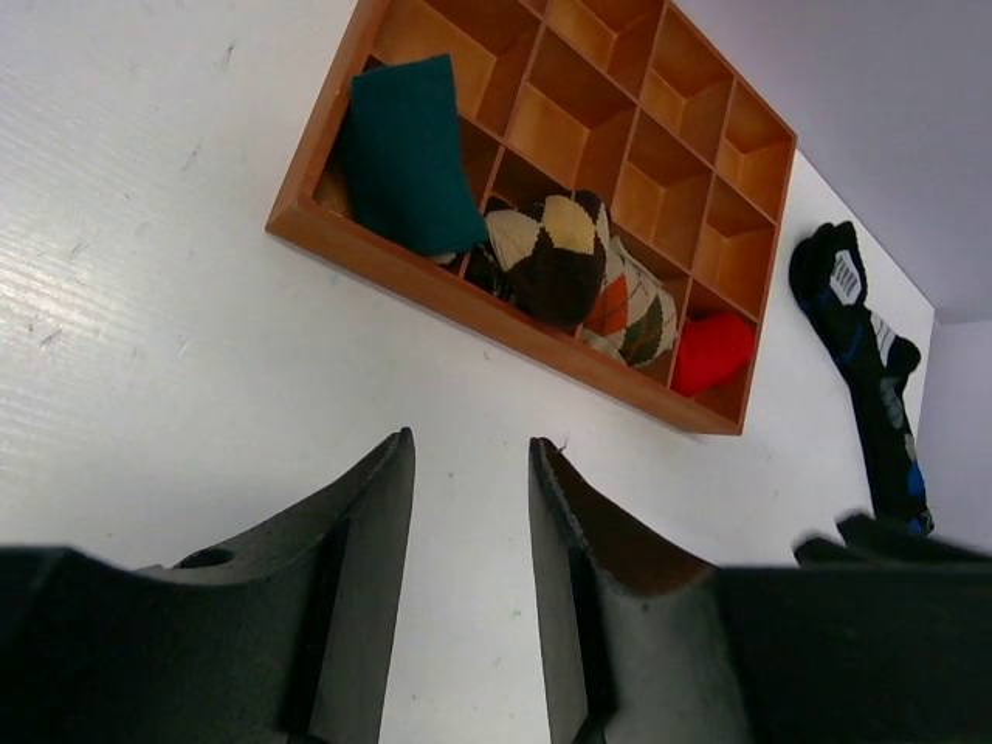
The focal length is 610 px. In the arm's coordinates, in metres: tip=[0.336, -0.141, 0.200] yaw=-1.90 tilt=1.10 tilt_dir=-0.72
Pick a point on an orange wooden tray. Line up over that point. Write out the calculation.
Orange wooden tray: at (605, 96)
Spot straight below the gripper: (257, 434)
Offset right in the picture ≈ 0.198 m
Offset up in the picture ≈ 0.223 m
Picture right, in the arm's axes = (cos(yaw), sin(yaw)) = (cos(-1.90), sin(-1.90)) = (-0.323, -0.946)
Picture up, in the arm's axes = (-sin(yaw), cos(yaw)) = (0.946, -0.323)
Move = offset right × picture right + offset up × picture up = 0.198 × (-0.323, -0.946) + 0.223 × (0.946, -0.323) = (0.147, -0.259) m
New position = tip + move = (0.336, -0.141) + (0.147, -0.259) = (0.483, -0.400) m
Distance to move = √(0.147² + (-0.259)²) = 0.298 m
Lined up before the move (within 0.02 m)? 0.298 ≥ 0.02, so no
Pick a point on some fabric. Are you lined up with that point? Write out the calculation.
Fabric: at (400, 135)
Spot straight below the gripper: (257, 434)
Offset right in the picture ≈ 0.036 m
Offset up in the picture ≈ 0.135 m
Picture right, in the arm's axes = (cos(yaw), sin(yaw)) = (cos(-1.90), sin(-1.90)) = (-0.323, -0.946)
Picture up, in the arm's axes = (-sin(yaw), cos(yaw)) = (0.946, -0.323)
Move = offset right × picture right + offset up × picture up = 0.036 × (-0.323, -0.946) + 0.135 × (0.946, -0.323) = (0.116, -0.078) m
New position = tip + move = (0.336, -0.141) + (0.116, -0.078) = (0.452, -0.219) m
Distance to move = √(0.116² + (-0.078)²) = 0.140 m
Lined up (within 0.02 m)? 0.140 ≥ 0.02, so no
